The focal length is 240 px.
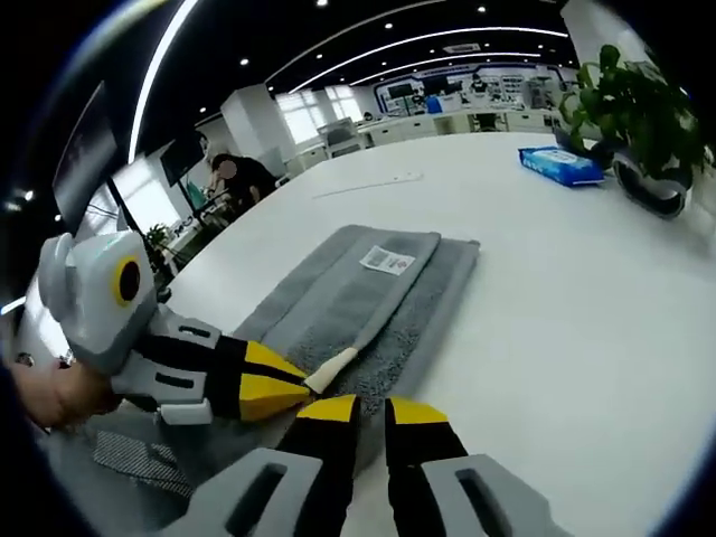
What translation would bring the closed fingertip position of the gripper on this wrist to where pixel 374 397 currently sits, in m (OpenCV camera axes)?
(-0.007, 0.014, 0.004)

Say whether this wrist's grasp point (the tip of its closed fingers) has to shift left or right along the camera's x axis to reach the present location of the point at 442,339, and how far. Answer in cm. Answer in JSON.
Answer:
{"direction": "right", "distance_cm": 4.4}

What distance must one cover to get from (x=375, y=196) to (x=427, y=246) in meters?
0.259

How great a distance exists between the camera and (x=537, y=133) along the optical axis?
59.0cm

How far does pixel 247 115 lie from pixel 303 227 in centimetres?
384.2

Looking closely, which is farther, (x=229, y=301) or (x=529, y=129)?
(x=529, y=129)

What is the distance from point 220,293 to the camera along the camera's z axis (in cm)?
35.7

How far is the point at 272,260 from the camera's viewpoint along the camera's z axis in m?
0.374

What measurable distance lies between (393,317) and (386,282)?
38mm

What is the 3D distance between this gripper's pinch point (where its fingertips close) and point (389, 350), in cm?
3.1

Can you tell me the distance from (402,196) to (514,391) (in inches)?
14.17

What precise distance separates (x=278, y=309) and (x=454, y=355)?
0.172 metres

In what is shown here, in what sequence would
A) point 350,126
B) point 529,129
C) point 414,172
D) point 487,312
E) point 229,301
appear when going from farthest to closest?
point 350,126
point 529,129
point 414,172
point 229,301
point 487,312

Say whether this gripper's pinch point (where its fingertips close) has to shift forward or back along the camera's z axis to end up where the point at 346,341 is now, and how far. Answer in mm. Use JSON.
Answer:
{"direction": "forward", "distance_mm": 43}

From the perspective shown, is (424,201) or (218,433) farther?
(424,201)

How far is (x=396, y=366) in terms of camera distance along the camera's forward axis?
0.147 m

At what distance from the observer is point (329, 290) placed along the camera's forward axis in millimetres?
222

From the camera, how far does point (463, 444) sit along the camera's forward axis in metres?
0.104

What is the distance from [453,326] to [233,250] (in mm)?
551

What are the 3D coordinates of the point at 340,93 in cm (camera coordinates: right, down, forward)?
(-74.4, -521.0, 487.4)

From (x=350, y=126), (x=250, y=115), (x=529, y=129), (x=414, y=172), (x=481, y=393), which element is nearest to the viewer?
(x=481, y=393)

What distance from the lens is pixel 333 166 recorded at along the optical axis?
941 millimetres

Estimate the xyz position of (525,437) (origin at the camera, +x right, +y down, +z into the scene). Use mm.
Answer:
(90, 88, 90)

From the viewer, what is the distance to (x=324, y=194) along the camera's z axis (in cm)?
58.3

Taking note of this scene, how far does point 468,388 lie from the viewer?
13.0cm

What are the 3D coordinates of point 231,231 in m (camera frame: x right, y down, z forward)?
(-0.482, -0.185, 0.717)
